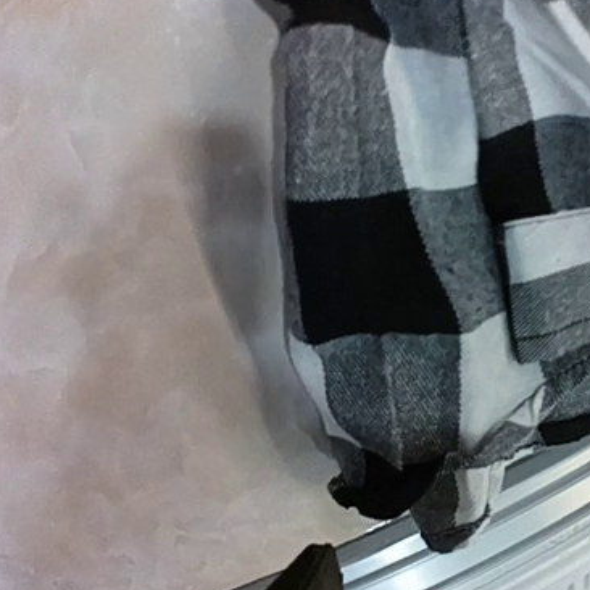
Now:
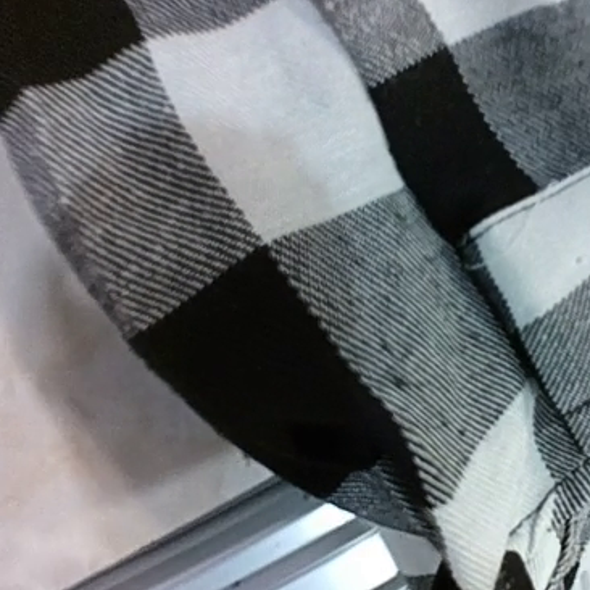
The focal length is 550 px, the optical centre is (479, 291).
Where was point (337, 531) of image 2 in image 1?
[550, 483]
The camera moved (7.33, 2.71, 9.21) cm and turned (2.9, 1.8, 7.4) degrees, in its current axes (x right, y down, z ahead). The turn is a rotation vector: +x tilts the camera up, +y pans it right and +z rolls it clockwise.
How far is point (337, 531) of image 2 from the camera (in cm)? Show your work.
In image 1: (550, 483)
Lens distortion: too large to triangulate
Estimated depth ≈ 13.5 cm
